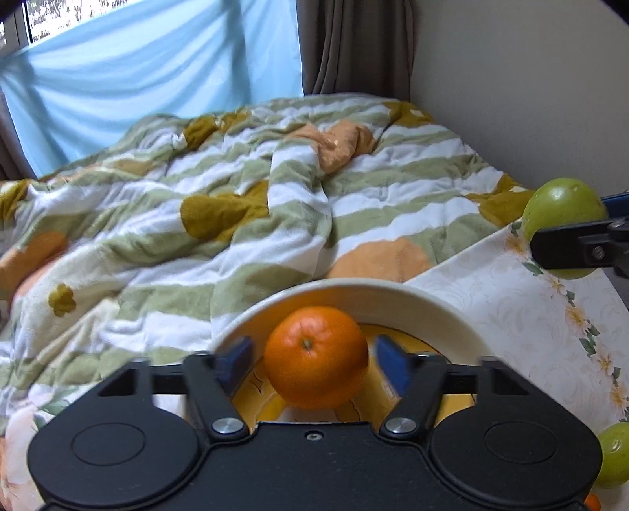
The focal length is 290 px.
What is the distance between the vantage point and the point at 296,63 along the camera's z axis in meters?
1.041

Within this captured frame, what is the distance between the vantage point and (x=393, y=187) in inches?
23.44

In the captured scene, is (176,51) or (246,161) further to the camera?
(176,51)

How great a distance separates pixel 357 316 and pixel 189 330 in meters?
0.279

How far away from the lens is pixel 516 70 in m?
0.520

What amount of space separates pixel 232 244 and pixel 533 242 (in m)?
0.419

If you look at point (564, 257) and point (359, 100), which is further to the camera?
point (359, 100)

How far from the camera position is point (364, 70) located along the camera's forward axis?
99.1 centimetres

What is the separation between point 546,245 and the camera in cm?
9.5

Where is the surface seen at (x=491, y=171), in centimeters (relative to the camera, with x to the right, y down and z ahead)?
(42.9, -25.1, 58.7)

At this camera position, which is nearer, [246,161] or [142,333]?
[142,333]

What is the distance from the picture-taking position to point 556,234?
89 millimetres

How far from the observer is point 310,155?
0.577 metres

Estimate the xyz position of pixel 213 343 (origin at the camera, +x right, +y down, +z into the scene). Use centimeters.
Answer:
(-5.7, 3.9, 15.7)

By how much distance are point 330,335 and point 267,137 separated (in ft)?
2.236

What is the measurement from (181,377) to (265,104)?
1.015 m

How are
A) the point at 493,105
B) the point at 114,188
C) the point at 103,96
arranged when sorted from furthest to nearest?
1. the point at 103,96
2. the point at 493,105
3. the point at 114,188

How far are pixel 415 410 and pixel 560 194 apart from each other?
0.367 feet

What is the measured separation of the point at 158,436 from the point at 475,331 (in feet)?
0.547

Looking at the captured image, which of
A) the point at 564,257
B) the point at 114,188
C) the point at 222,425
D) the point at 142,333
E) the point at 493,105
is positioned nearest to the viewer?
the point at 222,425

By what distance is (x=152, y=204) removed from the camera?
0.517m

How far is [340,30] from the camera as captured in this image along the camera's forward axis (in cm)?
81.6

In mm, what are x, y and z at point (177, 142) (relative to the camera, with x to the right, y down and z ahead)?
(-396, -383, 720)
